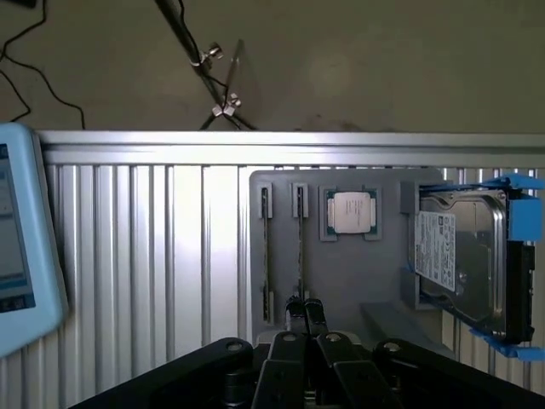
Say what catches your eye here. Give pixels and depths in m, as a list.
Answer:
- ram [299,244]: 0.351 m
- drive [460,256]: 0.252 m
- CPU [352,214]: 0.342 m
- tablet [21,238]: 0.323 m
- gray holder [341,282]: 0.355 m
- ribbed worktop [152,256]: 0.364 m

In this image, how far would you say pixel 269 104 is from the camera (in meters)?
1.218

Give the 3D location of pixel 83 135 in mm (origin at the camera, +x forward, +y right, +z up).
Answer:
(357, -202, 79)

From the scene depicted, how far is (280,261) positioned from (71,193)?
0.237 m

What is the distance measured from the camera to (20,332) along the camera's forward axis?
32.3 centimetres

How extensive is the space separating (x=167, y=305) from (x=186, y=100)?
1.004 m

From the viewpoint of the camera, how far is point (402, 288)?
0.353m

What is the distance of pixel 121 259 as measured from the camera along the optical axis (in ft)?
1.187

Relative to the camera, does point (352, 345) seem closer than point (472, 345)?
Yes

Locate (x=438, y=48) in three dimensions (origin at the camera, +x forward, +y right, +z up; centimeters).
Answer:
(124.0, 62.1, 59.5)

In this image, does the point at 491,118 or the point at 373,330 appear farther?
the point at 491,118

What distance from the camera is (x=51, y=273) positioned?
325 mm

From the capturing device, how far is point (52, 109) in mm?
1202

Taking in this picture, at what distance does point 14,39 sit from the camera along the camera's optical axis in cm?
120.4

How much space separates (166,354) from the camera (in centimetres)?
36.6

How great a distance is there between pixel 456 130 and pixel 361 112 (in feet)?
1.197

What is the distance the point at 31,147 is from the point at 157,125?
3.078 feet

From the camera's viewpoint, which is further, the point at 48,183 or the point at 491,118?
the point at 491,118
